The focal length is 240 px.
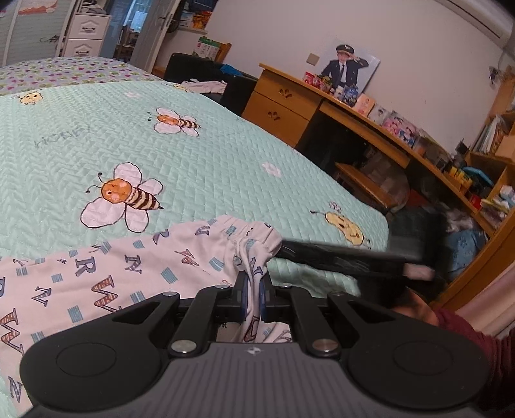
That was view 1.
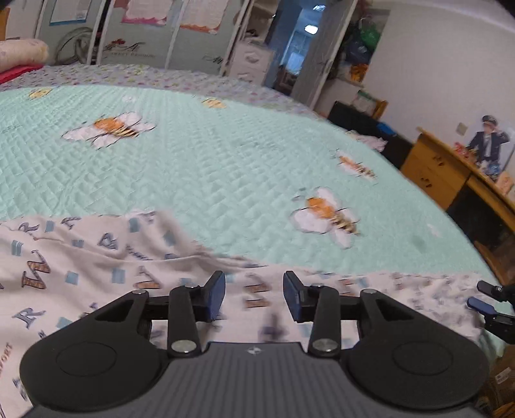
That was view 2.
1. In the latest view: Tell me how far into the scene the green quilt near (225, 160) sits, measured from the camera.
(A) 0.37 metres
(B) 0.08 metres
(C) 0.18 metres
(A)
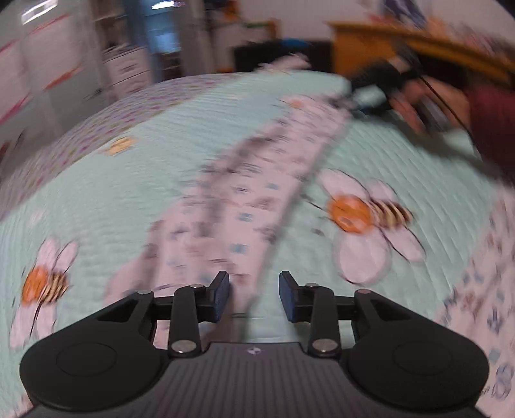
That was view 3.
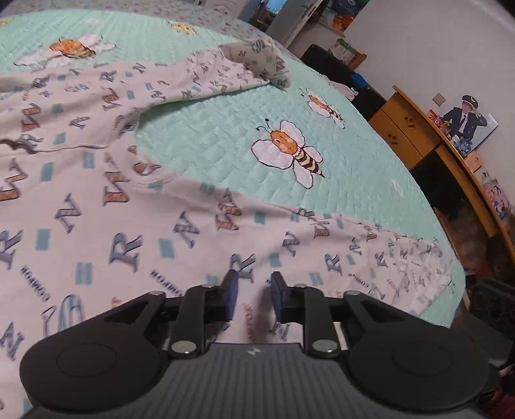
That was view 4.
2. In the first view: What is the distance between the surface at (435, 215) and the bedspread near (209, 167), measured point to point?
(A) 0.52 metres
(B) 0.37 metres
(B)
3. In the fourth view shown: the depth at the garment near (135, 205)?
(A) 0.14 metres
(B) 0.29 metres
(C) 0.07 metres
(A)
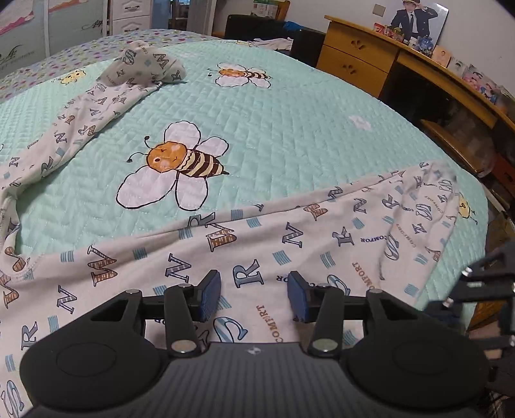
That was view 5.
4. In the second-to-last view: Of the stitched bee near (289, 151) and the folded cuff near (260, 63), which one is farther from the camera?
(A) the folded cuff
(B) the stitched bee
(A)
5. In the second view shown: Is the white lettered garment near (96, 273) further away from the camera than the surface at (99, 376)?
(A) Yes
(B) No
(A)
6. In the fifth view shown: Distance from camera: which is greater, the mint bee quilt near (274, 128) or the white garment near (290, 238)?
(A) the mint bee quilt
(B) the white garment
(A)
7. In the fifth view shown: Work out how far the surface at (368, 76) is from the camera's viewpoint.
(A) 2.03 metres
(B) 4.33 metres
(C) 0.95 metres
(C)
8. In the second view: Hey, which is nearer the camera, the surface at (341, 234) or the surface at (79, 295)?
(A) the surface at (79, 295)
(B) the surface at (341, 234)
(A)
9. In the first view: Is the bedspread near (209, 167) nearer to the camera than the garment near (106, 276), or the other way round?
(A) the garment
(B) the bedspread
(A)
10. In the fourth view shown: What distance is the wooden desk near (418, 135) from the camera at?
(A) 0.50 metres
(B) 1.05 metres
(B)
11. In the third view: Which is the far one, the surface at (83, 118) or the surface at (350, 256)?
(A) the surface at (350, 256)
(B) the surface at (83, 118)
(B)
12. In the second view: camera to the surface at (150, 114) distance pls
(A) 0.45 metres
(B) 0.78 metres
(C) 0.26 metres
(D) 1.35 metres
(A)
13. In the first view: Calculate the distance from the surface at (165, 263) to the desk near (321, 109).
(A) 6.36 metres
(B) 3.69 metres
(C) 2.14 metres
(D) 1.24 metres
(D)
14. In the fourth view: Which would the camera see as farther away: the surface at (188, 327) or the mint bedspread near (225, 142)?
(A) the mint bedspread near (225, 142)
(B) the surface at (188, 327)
(A)
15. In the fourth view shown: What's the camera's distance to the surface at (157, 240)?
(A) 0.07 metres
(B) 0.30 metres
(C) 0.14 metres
(C)
